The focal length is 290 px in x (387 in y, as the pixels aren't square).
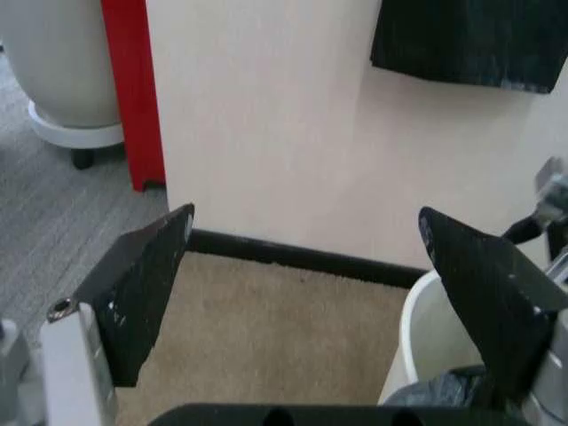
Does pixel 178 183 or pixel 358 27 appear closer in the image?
pixel 358 27

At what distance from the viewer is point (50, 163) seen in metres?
0.83

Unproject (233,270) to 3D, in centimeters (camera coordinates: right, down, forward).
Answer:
(-12.2, 10.4, 71.2)

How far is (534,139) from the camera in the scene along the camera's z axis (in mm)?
519

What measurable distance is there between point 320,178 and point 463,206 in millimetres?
307

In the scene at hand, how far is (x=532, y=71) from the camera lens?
1.431 feet

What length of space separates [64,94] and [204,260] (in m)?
0.49

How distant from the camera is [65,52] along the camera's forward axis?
68.5 centimetres

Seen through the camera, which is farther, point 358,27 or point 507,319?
point 358,27

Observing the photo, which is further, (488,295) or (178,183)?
(178,183)

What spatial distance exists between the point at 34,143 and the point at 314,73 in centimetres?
91.3

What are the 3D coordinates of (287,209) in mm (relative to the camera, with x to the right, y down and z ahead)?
(10, -7, 635)

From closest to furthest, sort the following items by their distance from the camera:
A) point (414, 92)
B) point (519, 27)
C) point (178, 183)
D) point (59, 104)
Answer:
point (519, 27)
point (414, 92)
point (178, 183)
point (59, 104)

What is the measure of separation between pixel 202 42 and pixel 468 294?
50.2 cm

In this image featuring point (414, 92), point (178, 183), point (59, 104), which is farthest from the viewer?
point (59, 104)

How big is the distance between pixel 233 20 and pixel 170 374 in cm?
48.3

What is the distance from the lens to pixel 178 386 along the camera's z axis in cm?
52.1

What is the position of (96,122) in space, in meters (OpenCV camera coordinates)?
(-0.520, -0.192, 0.793)

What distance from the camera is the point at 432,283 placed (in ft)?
1.25

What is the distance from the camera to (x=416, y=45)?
425 millimetres

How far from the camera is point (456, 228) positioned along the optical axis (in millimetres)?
103

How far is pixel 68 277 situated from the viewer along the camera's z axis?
0.62m

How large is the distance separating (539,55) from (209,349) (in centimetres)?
66.4
